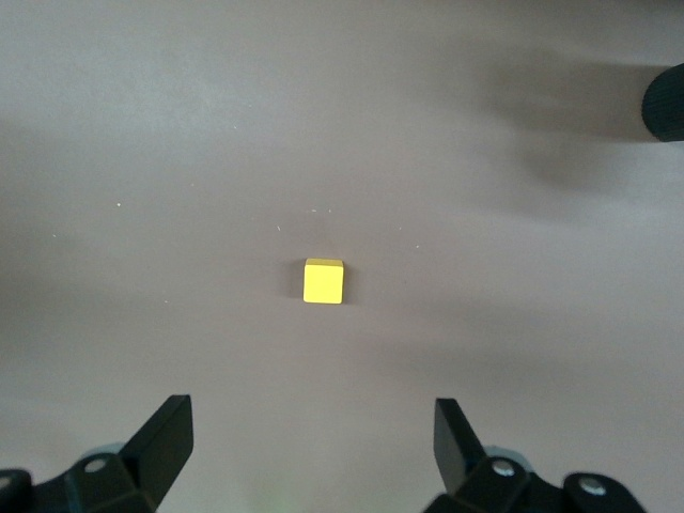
Give the straight-line distance between the block located at column 324, row 275 and the tool tip. No need to be exact. Don't use digits.
Answer:
Fifteen inches.
